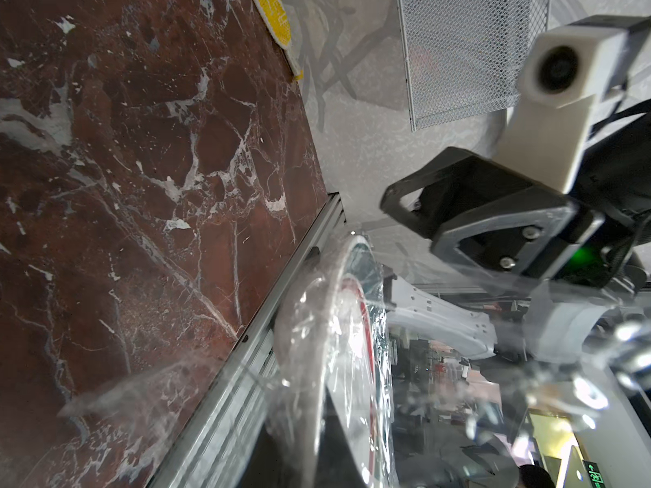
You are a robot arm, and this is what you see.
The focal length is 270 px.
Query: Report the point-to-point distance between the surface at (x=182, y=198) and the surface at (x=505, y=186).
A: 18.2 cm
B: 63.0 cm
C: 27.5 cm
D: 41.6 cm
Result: C: 27.5 cm
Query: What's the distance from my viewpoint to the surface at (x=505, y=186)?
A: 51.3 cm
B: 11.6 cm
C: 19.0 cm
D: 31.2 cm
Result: C: 19.0 cm
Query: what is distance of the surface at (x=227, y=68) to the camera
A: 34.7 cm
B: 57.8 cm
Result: A: 34.7 cm
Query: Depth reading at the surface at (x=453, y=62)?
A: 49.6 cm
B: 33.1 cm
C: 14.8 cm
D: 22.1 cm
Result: A: 49.6 cm
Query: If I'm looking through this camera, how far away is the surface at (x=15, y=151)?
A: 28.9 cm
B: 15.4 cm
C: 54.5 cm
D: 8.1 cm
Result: B: 15.4 cm
